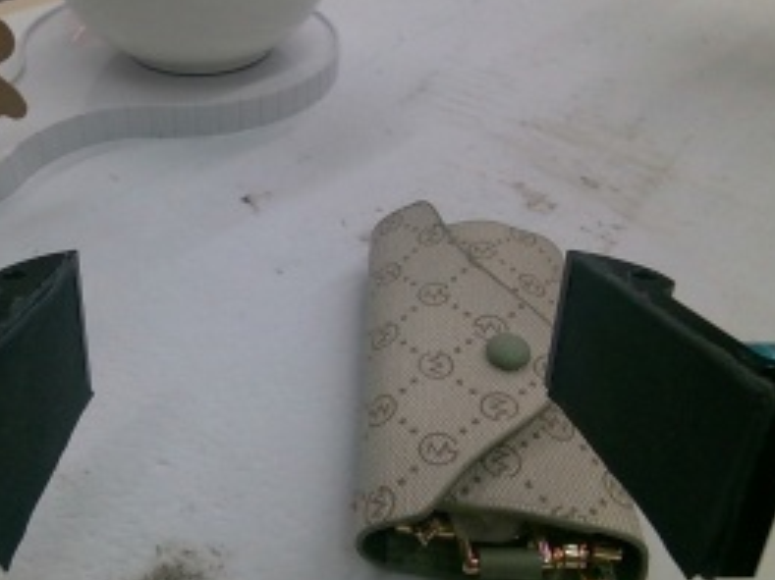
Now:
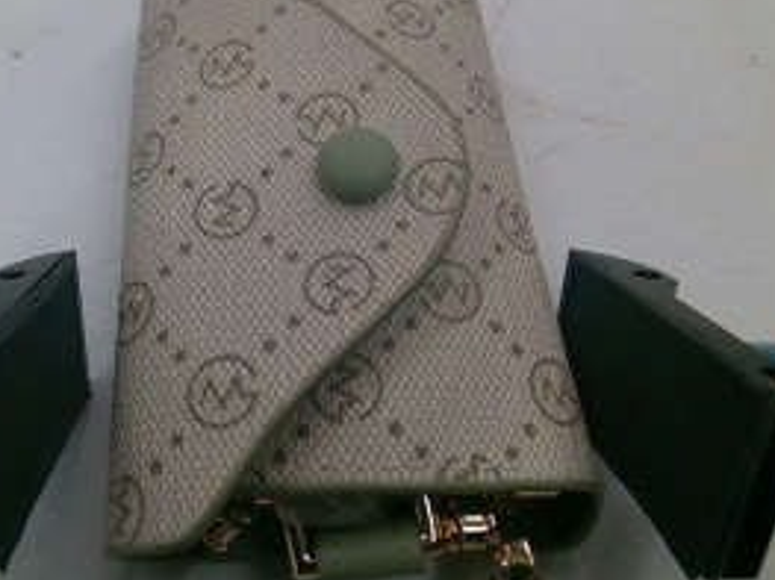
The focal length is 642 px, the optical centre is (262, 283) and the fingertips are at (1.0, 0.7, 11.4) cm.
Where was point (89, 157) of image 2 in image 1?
[325, 336]
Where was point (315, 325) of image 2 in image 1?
[487, 424]
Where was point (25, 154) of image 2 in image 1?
[286, 328]
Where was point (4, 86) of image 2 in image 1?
[272, 288]
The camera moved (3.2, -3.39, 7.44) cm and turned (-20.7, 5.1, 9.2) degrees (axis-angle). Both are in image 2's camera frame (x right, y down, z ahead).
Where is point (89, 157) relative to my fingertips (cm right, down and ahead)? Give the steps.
Match in image 1: (325, 336)
Lens distortion: small
With the camera's turn undone = (325, 336) rotated by (20.7, -5.1, -9.2) degrees = (257, 94)
Shift in x = 257 - 89 = 168 px
Pixels from centre = 257 - 262 = -5 px
Depth = (focal length * move right - pixels from centre * move ahead) / shift = (642 * 3.2 - (-5) * 7.44) / 168 = (2054.4 - (-37.2)) / 168 = 2091.6 / 168 = 12.4 cm
Right of the camera = (x - centre x) * depth / focal length = (89 - 262) * 12.4 / 642 = -3.3 cm
Down from the camera = (y - centre y) * depth / focal length = (157 - 283) * 12.4 / 642 = -2.4 cm
Offset = (right, down, depth) - fingertips = (-3.3, -2.4, 12.4) - (1.0, 0.7, 11.4) = (-4.3, -3.1, 1.0) cm
Between the fingers? no
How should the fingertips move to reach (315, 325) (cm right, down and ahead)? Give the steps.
Match in image 1: (487, 424)
Lens distortion: small
With the camera's turn undone = (487, 424) rotated by (20.7, -5.1, -9.2) degrees = (424, 157)
Shift in y = 157 - 325 = -168 px
Pixels from centre = 157 - 283 = -126 px
Depth = (focal length * move down - pixels from centre * move ahead) / shift = (642 * (-3.39) - (-126) * 7.44) / (-168) = (-2176.38 - (-937.44)) / (-168) = -1238.94 / (-168) = 7.4 cm
Right of the camera = (x - centre x) * depth / focal length = (315 - 262) * 7.4 / 642 = 0.6 cm
Down from the camera = (y - centre y) * depth / focal length = (325 - 283) * 7.4 / 642 = 0.5 cm
Offset = (right, down, depth) - fingertips = (0.6, 0.5, 7.4) - (1.0, 0.7, 11.4) = (-0.4, -0.2, -4.0) cm
Between the fingers? maybe
